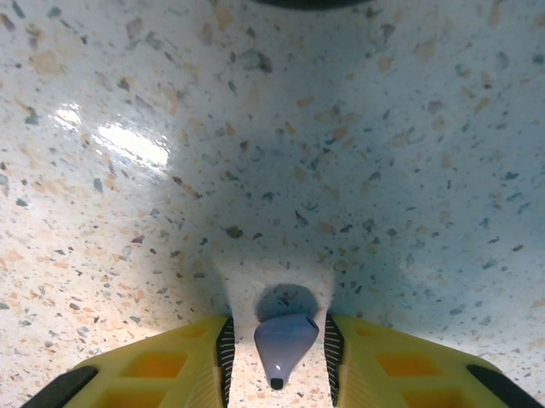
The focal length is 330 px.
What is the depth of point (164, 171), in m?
0.069
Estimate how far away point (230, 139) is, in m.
0.065
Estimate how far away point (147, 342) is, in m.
0.072
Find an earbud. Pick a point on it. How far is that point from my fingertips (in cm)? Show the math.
Where the fingertips would meet: at (278, 331), depth ≈ 9.3 cm
Earbud: at (284, 337), depth ≈ 8.2 cm
Ahead = object depth − fingertip depth = 8.2 − 9.3 = -1.1 cm
Right of the fingertips ≈ 0.1 cm
Down from the fingertips ≈ -0.2 cm
Total distance = √(ahead² + right² + down²) = √((-1.1)² + 0.1² + (-0.2)²) = 1.1 cm
